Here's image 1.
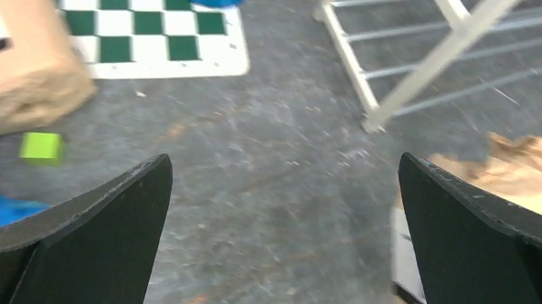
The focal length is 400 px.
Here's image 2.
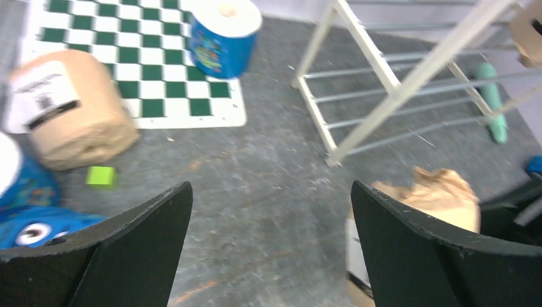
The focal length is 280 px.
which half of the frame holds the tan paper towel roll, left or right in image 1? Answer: left
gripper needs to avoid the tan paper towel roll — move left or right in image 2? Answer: right
